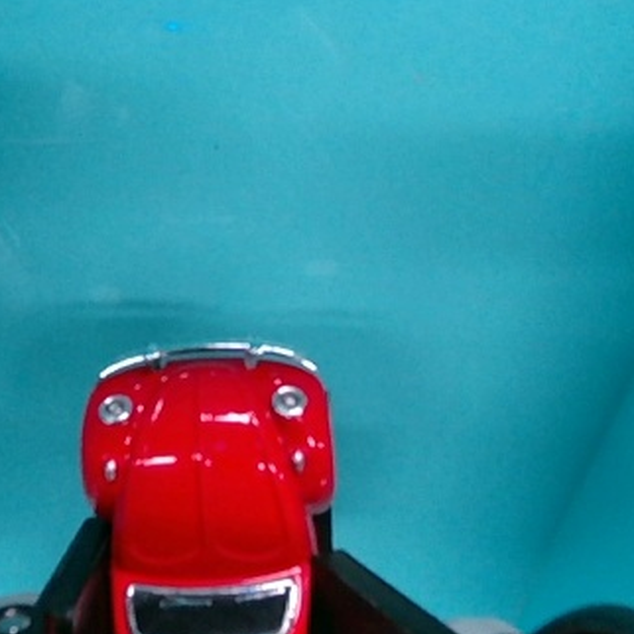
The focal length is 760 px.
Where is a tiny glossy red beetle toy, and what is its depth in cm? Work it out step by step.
Location: (207, 438)
Edges: (112, 549), (318, 546)
Size in pixels = √((318 - 112)² + (549 - 546)²) = 206 px
Actual size ≈ 3.5 cm
Depth = focal length · actual size / size in pixels = 760 · 3.5 / 206 = 12.9 cm
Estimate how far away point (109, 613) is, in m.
0.145
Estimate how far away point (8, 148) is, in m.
0.165
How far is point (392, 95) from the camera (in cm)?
17.0
